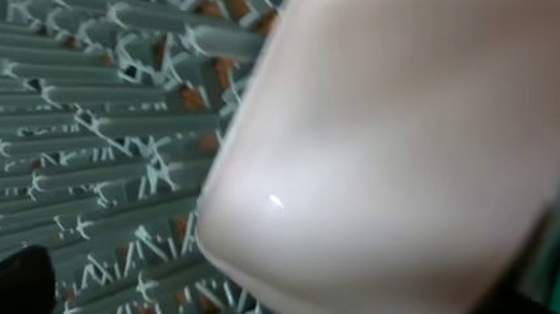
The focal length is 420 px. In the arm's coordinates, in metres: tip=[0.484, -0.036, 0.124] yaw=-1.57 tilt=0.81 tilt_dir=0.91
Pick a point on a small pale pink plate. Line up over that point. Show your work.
Small pale pink plate: at (396, 107)
Spot straight below the gripper: (409, 198)
Offset right in the picture: about 0.031 m, after correcting for the viewing angle (in raw pixels, the point is left of the landing spot)
Offset up in the picture: about 0.037 m
Picture right, in the arm's axes = (cos(yaw), sin(yaw)) = (cos(-1.57), sin(-1.57)) = (0.001, -1.000)
Picture up, in the arm's axes = (-sin(yaw), cos(yaw)) = (1.000, 0.001)
Move = offset right * picture right + offset up * picture up = 0.031 * (0.001, -1.000) + 0.037 * (1.000, 0.001) = (0.037, -0.031) m
New position = tip + move = (0.484, -0.036) + (0.037, -0.031) = (0.521, -0.067) m
Length of the move = sqrt(0.037^2 + (-0.031)^2) = 0.048 m
Lined up before the move (within 0.02 m)? 0.048 >= 0.02, so no
